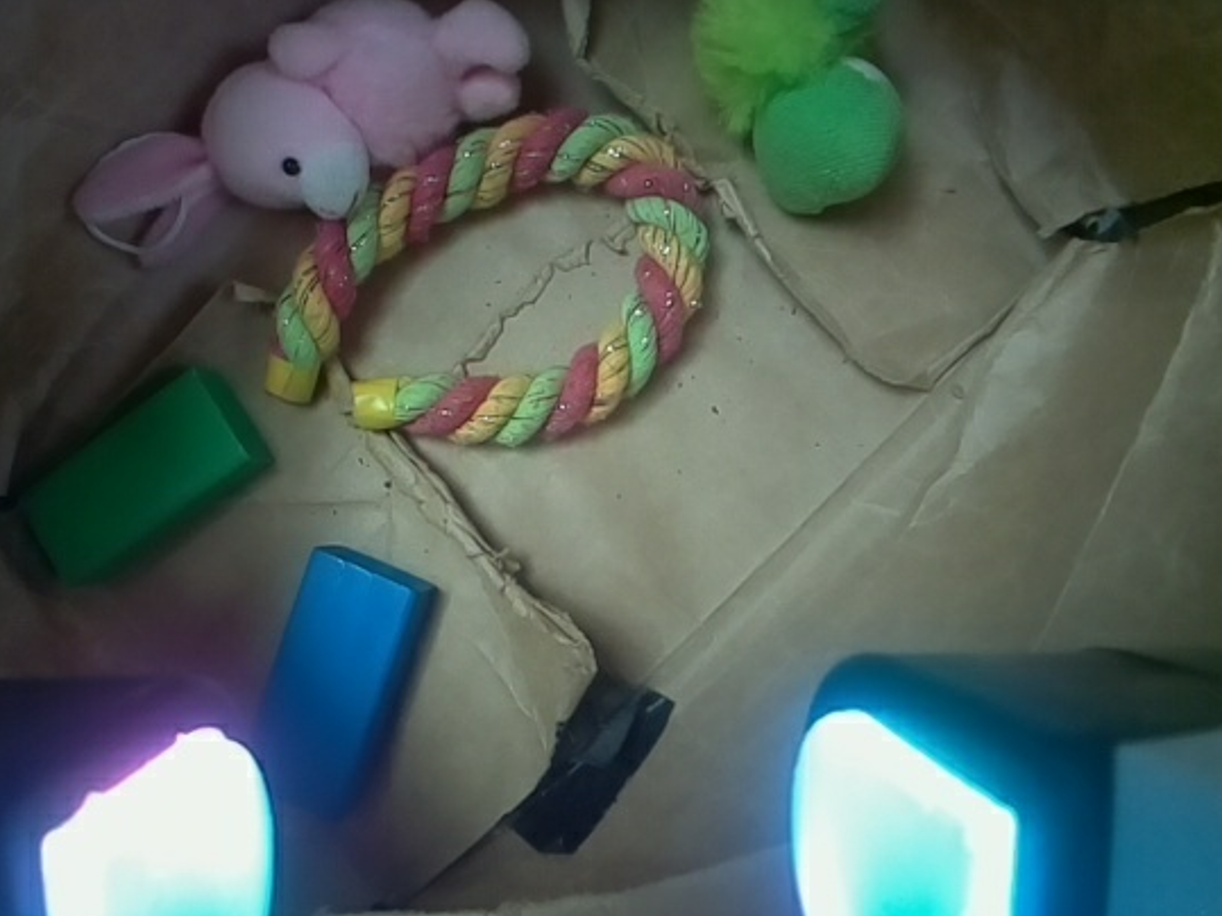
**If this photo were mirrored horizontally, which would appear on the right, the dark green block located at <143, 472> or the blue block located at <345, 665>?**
The dark green block.

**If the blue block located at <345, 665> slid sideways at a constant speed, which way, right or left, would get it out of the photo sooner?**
Left.

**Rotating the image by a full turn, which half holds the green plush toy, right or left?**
Right.

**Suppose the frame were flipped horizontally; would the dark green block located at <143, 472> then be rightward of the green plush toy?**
Yes.

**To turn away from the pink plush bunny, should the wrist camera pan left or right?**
Right.

